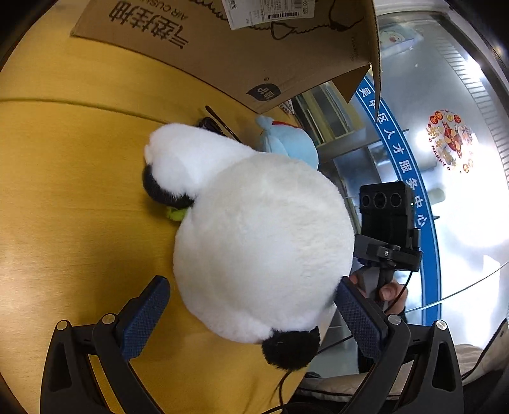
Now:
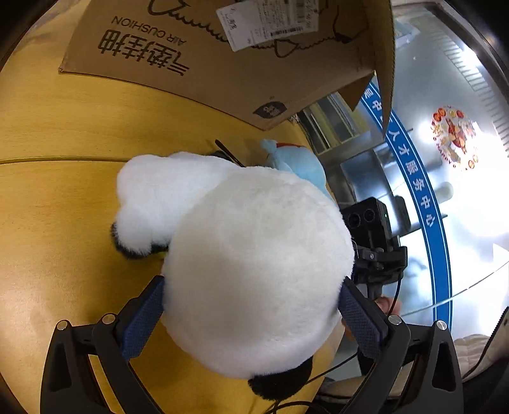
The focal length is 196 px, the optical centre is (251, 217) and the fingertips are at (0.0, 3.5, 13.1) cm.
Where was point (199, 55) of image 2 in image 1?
[199, 31]
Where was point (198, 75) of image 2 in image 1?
[196, 50]
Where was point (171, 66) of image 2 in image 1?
[172, 38]
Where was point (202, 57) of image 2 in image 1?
[201, 32]
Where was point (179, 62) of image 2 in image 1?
[180, 35]
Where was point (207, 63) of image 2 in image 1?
[206, 39]
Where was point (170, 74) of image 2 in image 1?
[170, 47]
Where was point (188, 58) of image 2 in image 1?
[188, 33]
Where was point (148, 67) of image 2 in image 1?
[151, 38]
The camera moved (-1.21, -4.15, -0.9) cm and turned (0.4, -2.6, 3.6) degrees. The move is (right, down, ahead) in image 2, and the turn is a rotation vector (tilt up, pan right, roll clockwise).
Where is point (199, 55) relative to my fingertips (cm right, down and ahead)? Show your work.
Match in image 1: (199, 31)
Lens distortion: too large to triangulate
Estimated depth: about 18.8 cm
Right of the camera: about -6.9 cm
Down from the camera: about -21.6 cm
From the fingertips = (right, down, depth) - fingertips = (-6.9, -21.6, 18.8) - (0.0, 3.5, 13.1) = (-6.9, -25.1, 5.7) cm
If I closed now, would that point be between the fingertips? no
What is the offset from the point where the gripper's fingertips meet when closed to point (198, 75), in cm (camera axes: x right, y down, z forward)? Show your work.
Match in image 1: (196, 50)
Lens distortion: too large to triangulate
Estimated depth: about 22.3 cm
Right of the camera: about -7.7 cm
Down from the camera: about -20.6 cm
From the fingertips = (right, down, depth) - fingertips = (-7.7, -20.6, 22.3) - (0.0, 3.5, 13.1) = (-7.7, -24.1, 9.2) cm
If I closed now, would that point be between the fingertips? no
